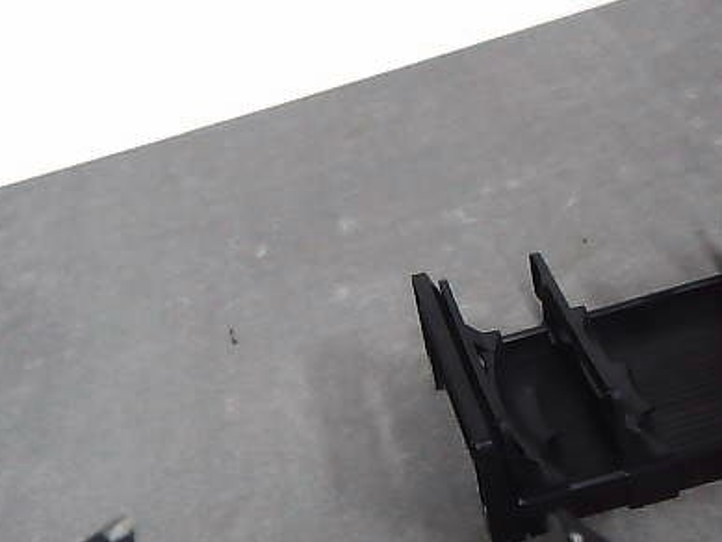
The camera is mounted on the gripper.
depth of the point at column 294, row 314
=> 546mm
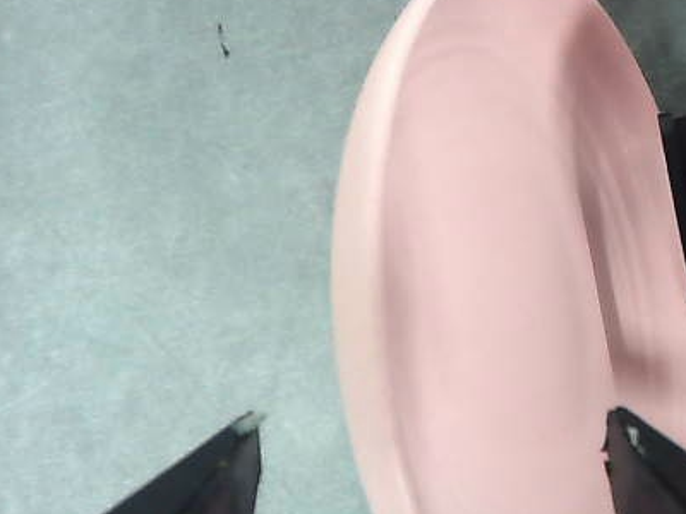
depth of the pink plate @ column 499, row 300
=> 218mm
